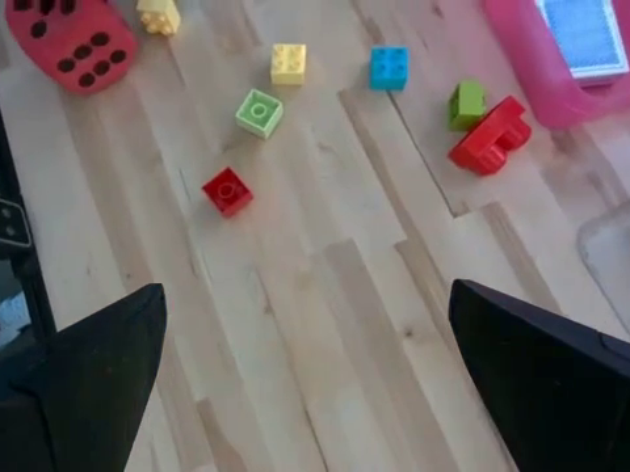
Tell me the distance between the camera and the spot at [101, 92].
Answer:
I'd estimate 0.411 m.
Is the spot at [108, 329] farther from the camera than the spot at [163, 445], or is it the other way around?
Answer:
The spot at [163, 445], it's more distant.
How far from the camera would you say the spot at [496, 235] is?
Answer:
Its depth is about 0.381 m.
